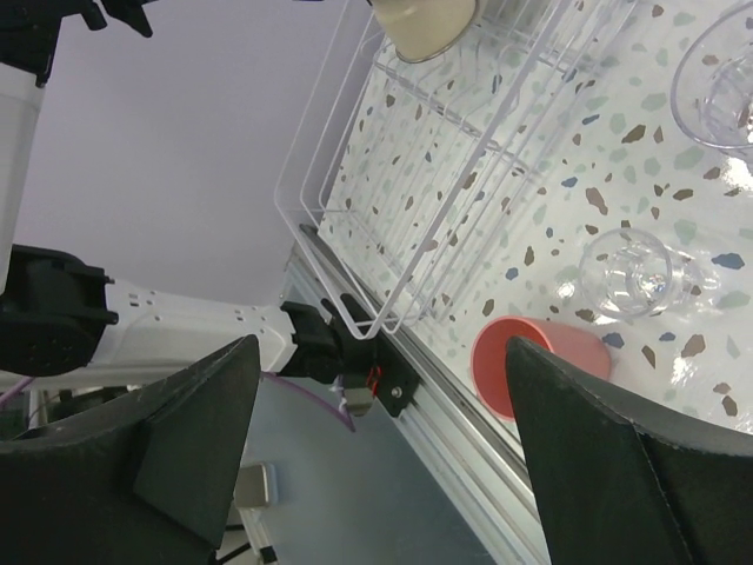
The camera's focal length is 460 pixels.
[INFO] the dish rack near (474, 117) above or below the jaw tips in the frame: above
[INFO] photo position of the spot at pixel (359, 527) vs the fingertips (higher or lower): lower
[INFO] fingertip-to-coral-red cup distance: 0.24 metres
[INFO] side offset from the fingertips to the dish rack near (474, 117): right by 0.10 metres
